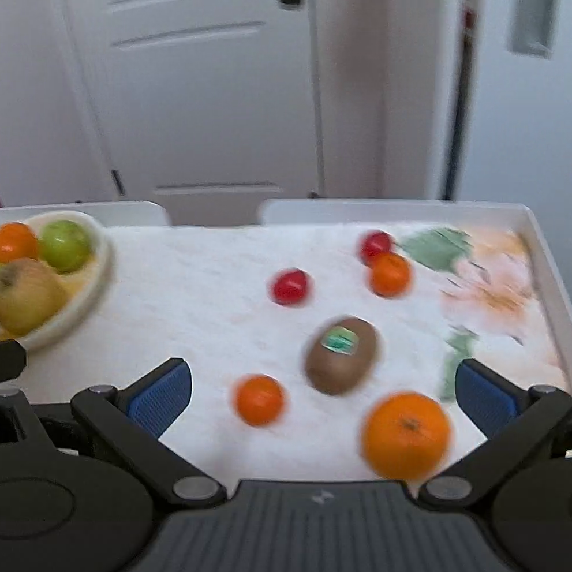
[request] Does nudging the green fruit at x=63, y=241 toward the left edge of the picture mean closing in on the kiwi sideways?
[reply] no
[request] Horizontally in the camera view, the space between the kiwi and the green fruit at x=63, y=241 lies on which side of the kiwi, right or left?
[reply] left
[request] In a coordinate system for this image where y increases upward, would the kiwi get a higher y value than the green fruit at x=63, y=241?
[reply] no
